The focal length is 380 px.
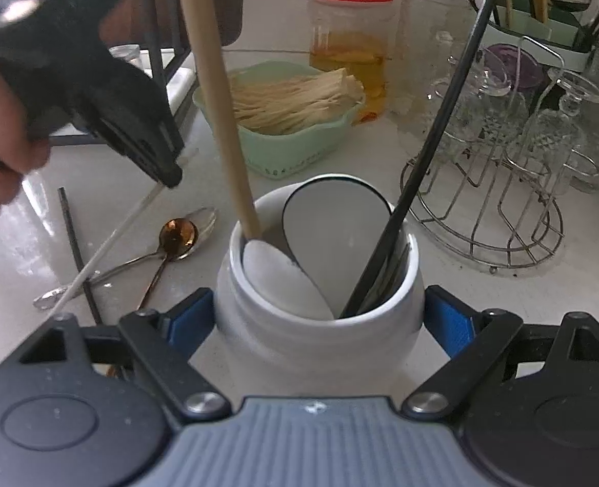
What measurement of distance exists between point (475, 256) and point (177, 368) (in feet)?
0.913

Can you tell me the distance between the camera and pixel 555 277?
27.4 cm

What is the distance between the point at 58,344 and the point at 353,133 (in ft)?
1.243

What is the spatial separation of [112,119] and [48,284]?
172 mm

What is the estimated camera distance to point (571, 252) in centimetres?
29.2

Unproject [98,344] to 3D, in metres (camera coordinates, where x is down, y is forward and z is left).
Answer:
(0.026, 0.083, 0.050)

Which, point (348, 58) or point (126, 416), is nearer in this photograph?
point (126, 416)

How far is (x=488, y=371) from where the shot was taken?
6.9cm

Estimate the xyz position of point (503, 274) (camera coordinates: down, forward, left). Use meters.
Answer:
(0.029, 0.279, -0.166)

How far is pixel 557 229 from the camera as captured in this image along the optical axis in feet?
1.003

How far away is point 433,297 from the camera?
0.120 metres

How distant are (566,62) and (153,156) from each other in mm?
430

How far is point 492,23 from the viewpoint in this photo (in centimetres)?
31.0

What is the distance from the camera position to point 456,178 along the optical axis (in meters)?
0.354

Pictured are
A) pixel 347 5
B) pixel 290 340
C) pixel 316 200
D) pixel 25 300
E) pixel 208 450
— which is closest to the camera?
pixel 208 450

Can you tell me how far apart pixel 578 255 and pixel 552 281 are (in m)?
0.055

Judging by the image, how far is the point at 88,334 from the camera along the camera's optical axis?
0.082 m

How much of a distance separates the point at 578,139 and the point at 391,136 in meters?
0.206

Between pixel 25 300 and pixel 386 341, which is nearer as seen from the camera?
pixel 386 341

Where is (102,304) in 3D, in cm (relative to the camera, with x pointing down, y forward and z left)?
(4.8, 25.3, 14.6)

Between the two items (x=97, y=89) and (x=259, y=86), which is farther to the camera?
(x=259, y=86)

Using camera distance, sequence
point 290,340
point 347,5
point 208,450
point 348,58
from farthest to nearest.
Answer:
point 348,58, point 347,5, point 290,340, point 208,450

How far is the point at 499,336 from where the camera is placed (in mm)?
79
